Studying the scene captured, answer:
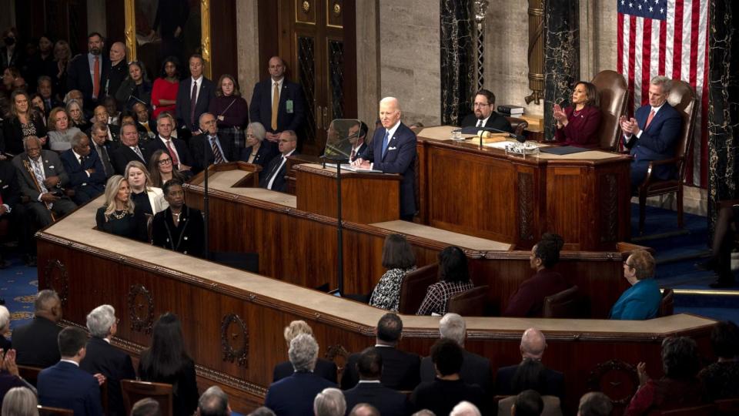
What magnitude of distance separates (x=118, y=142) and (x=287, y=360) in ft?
35.8

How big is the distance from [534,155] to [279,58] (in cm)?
1003

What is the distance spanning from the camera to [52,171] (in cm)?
2697

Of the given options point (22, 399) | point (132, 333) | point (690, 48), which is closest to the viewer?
point (22, 399)

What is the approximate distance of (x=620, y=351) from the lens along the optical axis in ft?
52.8

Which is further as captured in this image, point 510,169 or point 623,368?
point 510,169

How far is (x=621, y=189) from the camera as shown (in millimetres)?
20719

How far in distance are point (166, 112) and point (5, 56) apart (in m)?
12.7

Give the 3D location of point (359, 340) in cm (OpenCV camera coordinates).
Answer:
(-6, 78, 1673)

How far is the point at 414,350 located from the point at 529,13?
12236 millimetres

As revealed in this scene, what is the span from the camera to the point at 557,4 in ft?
83.5

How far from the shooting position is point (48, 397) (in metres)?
14.8

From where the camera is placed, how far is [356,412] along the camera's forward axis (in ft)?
40.9

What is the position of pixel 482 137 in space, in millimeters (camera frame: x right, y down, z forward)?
(854, -534, 21562)

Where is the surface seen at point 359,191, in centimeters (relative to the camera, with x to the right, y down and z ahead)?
(-7, -12, 2134)

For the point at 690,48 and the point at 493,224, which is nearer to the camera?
the point at 493,224

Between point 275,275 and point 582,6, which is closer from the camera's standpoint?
point 275,275

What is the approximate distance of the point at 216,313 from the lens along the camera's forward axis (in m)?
18.6

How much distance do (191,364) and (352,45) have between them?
16.0 metres

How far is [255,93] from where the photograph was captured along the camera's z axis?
101 ft

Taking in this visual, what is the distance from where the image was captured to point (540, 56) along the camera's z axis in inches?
1113

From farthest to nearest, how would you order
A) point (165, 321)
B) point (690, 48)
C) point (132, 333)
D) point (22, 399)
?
point (690, 48), point (132, 333), point (165, 321), point (22, 399)

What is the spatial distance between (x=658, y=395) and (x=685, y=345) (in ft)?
1.03
